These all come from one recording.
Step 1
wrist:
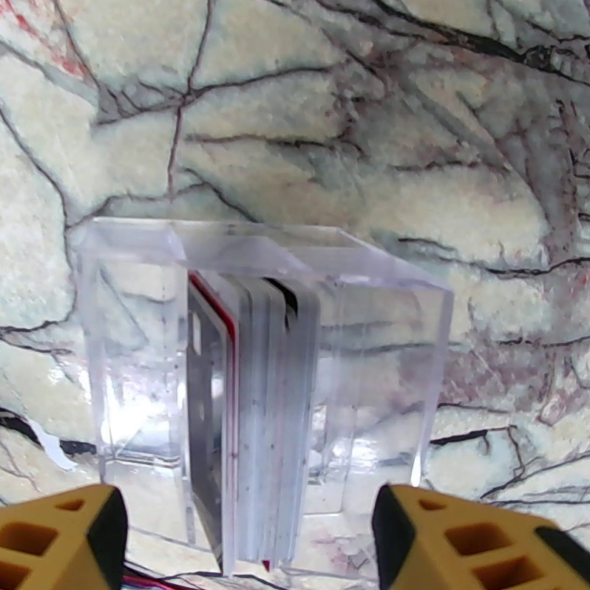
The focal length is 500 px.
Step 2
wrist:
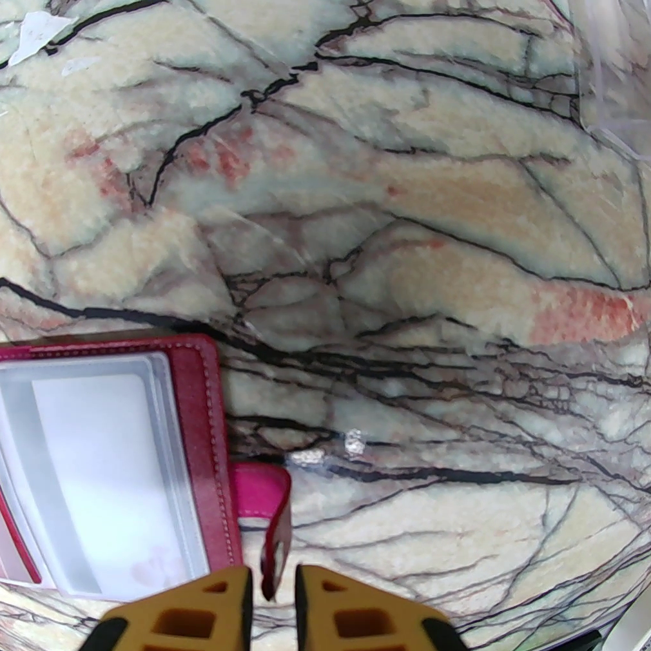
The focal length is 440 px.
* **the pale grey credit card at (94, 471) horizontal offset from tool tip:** left by 58 millimetres
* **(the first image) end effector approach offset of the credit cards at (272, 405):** 22 millimetres
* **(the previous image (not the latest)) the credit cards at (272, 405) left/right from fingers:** right by 2 millimetres
